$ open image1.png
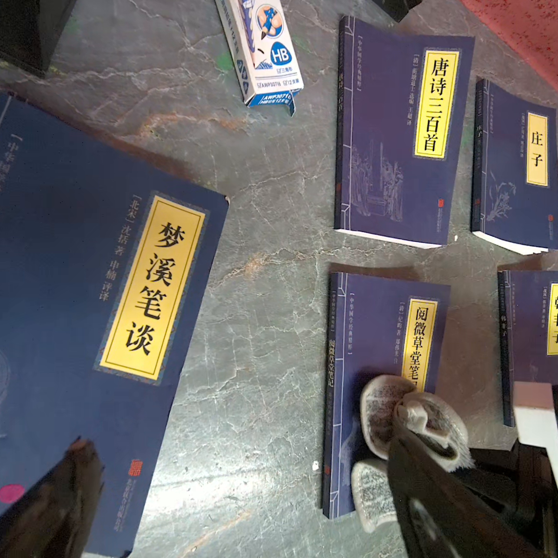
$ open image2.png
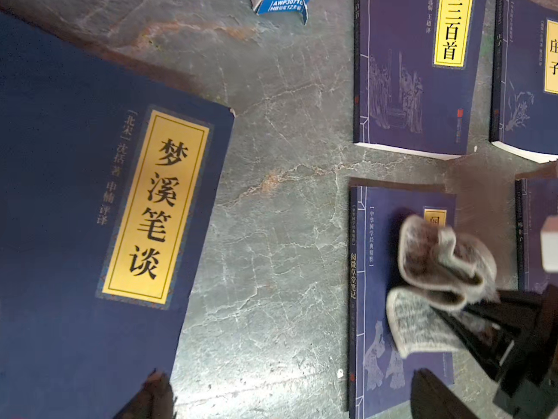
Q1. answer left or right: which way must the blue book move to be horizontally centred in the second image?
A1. Left

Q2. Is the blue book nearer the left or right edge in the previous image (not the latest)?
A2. Left

